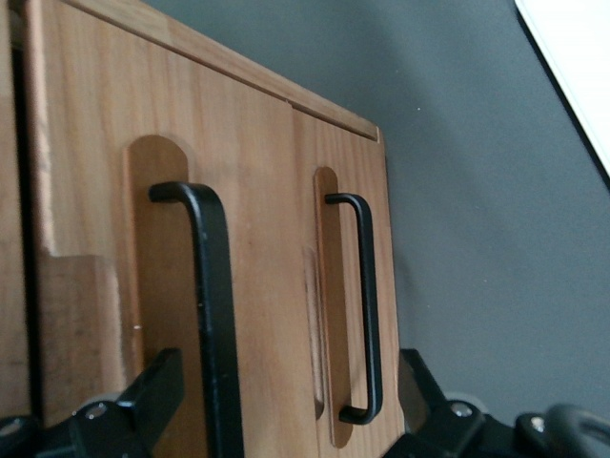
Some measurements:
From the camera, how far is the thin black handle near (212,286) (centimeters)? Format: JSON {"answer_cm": 13.3}
